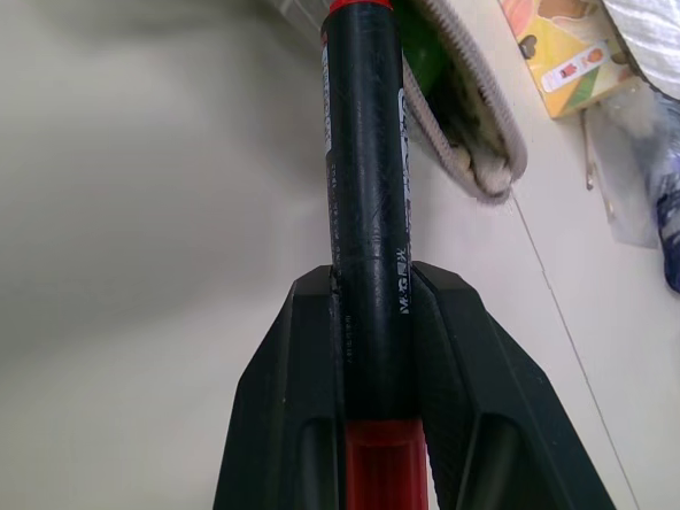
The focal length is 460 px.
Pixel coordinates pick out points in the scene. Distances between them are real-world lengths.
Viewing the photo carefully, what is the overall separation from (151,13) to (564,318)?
0.270 metres

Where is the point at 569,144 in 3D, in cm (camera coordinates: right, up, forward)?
(17.5, 8.5, 35.0)

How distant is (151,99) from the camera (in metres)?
0.150

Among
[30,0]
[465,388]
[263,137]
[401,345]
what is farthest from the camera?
[263,137]

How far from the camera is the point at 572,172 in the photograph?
340 mm

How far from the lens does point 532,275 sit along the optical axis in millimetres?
272

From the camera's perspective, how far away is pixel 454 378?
0.064m

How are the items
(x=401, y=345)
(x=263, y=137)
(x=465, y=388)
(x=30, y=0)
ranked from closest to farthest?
1. (x=465, y=388)
2. (x=401, y=345)
3. (x=30, y=0)
4. (x=263, y=137)

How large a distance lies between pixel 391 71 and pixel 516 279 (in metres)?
0.195

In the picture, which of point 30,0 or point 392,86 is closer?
point 392,86

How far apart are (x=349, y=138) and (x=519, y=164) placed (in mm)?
61

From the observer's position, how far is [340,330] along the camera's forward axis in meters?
0.084

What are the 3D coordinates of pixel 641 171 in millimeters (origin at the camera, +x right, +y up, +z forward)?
(262, 73, 399)

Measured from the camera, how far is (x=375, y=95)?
3.63 inches

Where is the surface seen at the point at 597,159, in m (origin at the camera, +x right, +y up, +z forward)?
(0.205, 0.076, 0.364)

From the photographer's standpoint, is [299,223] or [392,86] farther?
[299,223]

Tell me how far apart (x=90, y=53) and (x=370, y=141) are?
0.354 ft

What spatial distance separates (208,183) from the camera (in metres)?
0.156

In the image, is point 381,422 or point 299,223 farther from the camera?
point 299,223

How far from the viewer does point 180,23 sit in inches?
6.50

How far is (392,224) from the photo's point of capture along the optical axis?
90 millimetres

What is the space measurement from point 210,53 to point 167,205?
66 mm

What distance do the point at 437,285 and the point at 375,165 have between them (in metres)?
0.027
